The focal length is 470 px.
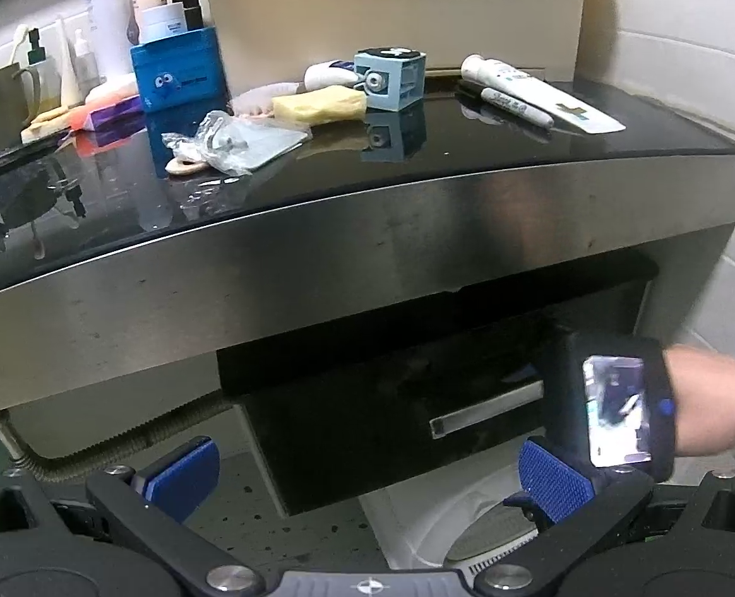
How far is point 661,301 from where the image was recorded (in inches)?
18.58

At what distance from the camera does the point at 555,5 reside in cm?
39.1

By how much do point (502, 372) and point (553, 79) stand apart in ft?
1.060

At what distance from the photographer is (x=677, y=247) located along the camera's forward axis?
0.430 m

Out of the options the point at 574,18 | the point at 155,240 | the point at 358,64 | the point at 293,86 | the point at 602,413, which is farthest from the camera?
the point at 574,18

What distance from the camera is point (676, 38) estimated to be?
1.129 ft

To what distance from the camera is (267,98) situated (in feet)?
1.048

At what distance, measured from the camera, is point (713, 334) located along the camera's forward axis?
40.1cm

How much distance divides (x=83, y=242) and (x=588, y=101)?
0.413m

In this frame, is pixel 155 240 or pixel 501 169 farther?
pixel 501 169

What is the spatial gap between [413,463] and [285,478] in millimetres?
134

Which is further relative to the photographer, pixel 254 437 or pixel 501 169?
pixel 254 437

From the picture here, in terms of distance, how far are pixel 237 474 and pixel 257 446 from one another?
0.664m

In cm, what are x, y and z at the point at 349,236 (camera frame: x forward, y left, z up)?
(22.5, 0.9, 3.0)

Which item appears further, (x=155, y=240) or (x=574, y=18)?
(x=574, y=18)

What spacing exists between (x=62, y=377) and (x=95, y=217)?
0.283 ft

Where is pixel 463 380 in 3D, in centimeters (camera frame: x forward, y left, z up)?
(42.2, -8.9, -7.5)

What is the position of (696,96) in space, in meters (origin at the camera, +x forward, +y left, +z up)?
(0.349, -0.323, 0.207)

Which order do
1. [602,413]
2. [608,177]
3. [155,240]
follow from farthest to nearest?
[608,177], [602,413], [155,240]

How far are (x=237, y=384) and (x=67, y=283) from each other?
19.3cm

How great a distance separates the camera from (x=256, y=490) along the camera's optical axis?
36.47 inches

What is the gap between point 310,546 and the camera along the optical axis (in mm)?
813

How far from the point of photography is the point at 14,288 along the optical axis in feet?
0.572
